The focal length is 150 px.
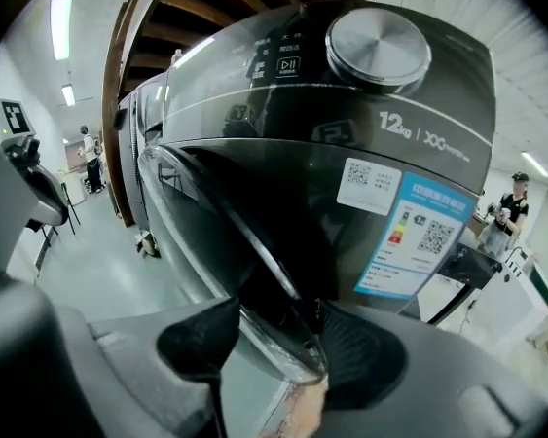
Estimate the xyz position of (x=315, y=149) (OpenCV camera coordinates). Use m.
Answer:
(0.029, -0.050, 0.097)

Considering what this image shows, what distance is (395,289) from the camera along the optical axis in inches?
4.01

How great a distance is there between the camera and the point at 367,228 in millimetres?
98

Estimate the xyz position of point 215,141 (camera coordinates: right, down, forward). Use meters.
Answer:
(-0.061, -0.081, 0.140)

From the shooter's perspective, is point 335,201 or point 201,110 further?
point 201,110

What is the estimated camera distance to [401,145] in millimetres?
69

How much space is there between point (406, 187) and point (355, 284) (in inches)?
3.73

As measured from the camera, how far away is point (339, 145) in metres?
0.089

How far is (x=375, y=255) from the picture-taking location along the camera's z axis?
102 mm

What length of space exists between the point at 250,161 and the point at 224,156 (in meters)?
0.034

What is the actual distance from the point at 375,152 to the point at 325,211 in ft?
0.180

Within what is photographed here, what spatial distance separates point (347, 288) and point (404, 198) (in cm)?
9.6

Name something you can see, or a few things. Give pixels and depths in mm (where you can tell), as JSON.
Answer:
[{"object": "washing machine", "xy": [289, 145], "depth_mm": 105}, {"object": "door", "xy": [259, 261]}, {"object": "brushed-metal knob", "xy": [377, 45]}]

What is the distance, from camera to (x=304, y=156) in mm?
103

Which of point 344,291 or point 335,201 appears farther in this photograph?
point 344,291

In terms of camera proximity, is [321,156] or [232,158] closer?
[321,156]

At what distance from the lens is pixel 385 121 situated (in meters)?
0.069

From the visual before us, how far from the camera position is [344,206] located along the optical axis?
0.102m
